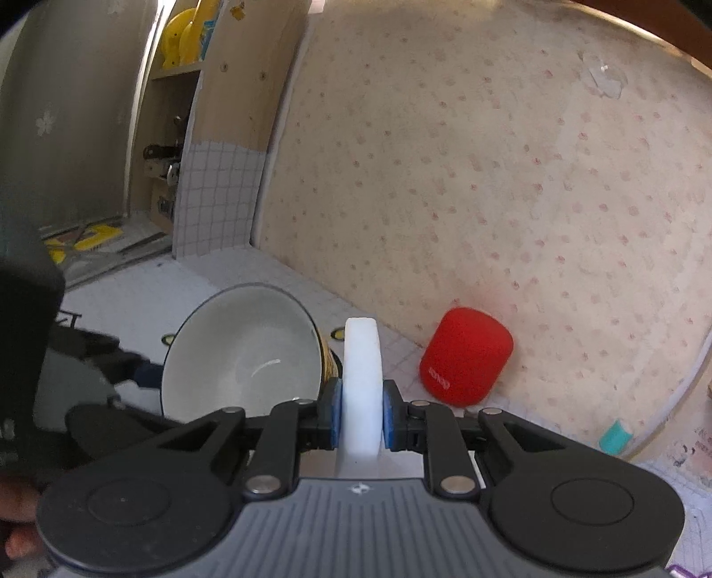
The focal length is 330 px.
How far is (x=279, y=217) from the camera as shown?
0.469m

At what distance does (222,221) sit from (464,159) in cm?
33.8

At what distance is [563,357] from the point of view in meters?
0.300

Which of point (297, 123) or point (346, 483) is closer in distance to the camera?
point (346, 483)

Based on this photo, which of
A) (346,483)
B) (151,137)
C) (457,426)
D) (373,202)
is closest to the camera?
(346,483)

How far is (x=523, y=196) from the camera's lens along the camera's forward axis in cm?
28.1

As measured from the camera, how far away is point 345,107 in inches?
13.87

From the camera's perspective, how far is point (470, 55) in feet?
0.845

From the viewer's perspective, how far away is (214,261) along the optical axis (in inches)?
16.93

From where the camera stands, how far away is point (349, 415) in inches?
4.55

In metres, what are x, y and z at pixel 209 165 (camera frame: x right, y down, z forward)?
(-0.199, -0.189, 0.375)

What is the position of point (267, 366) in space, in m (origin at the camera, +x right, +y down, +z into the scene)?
(-0.064, 0.040, 0.218)

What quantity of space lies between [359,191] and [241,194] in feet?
0.621

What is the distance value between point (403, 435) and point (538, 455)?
4.2 centimetres

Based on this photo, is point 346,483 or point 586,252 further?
point 586,252

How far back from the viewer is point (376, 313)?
0.422m

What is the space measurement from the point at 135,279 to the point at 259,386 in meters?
0.249
